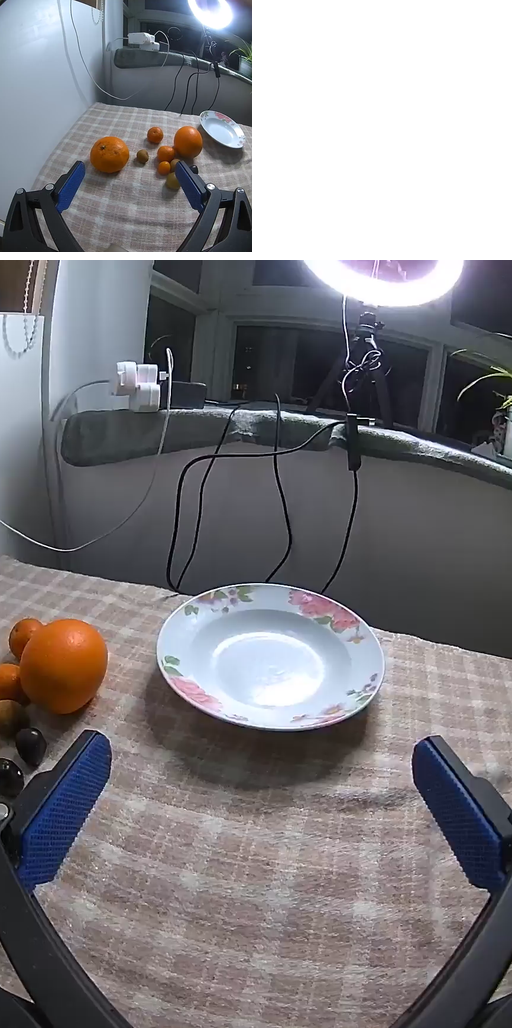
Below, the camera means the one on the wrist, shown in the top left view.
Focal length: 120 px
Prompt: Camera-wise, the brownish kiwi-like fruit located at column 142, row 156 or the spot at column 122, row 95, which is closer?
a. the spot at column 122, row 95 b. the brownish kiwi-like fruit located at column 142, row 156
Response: b. the brownish kiwi-like fruit located at column 142, row 156

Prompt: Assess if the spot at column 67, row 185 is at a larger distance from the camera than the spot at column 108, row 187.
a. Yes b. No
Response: b. No

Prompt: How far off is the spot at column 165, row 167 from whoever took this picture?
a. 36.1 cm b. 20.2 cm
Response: b. 20.2 cm

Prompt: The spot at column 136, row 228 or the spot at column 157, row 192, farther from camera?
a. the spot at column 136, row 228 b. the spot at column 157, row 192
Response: b. the spot at column 157, row 192

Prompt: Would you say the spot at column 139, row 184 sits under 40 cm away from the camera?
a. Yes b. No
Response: a. Yes

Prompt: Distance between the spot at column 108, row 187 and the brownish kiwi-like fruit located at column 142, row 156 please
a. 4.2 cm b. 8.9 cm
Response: b. 8.9 cm

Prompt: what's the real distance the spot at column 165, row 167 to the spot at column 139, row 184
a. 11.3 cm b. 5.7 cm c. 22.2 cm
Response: b. 5.7 cm

